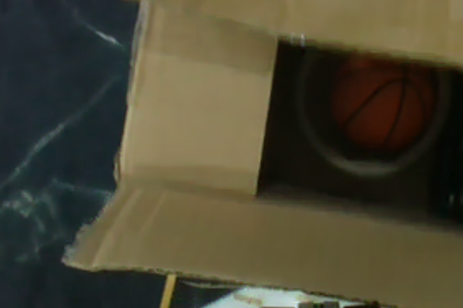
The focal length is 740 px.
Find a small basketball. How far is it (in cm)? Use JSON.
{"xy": [384, 94], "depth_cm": 39.2}
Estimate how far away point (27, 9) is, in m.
0.453
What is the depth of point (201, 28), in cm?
31.4
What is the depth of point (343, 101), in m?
0.399
